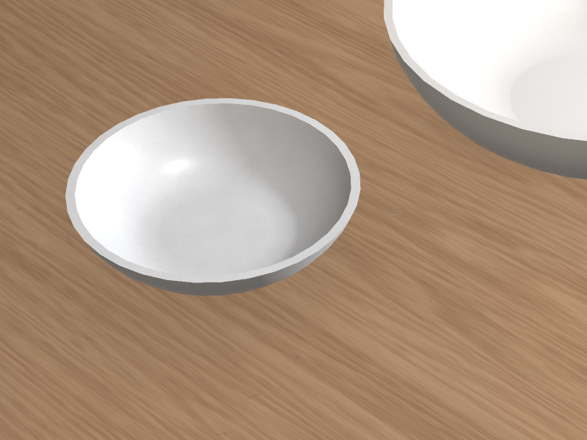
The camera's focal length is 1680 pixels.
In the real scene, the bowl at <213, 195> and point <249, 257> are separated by 3.4 cm, point to point.
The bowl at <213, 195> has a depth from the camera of 56.2 cm.
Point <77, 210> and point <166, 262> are 3.3 cm apart.
